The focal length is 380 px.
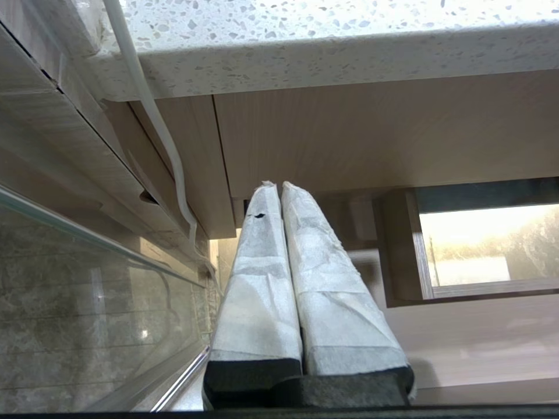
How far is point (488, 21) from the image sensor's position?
18.2 centimetres

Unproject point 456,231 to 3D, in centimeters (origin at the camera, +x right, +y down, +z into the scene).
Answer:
(34.5, 4.5, 78.3)

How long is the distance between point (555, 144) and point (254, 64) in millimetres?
323

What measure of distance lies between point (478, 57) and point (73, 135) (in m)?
0.217

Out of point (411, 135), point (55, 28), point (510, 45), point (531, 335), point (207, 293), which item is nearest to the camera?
point (55, 28)

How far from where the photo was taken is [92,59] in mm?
171

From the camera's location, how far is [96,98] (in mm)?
196

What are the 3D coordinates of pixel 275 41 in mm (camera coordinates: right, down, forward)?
(-2, -74, 171)

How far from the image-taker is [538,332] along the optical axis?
29.59 inches

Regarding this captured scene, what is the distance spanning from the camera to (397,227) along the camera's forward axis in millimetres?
679

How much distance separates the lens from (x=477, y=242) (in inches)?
30.75

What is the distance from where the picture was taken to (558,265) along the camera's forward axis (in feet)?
2.590

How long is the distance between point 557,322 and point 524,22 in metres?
0.768

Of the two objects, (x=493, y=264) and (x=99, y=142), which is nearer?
(x=99, y=142)

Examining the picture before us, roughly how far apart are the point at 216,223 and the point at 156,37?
439mm

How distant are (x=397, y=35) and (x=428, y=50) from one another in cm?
2.1

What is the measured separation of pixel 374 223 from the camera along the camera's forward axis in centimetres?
74.6

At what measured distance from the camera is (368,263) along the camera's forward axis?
730 millimetres

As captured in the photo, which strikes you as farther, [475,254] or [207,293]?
[207,293]

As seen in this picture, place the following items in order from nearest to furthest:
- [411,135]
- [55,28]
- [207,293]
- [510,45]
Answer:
[55,28], [510,45], [411,135], [207,293]

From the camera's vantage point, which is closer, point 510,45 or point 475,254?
point 510,45

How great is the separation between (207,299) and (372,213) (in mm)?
422

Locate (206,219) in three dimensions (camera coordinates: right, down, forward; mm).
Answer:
(-111, 15, 559)
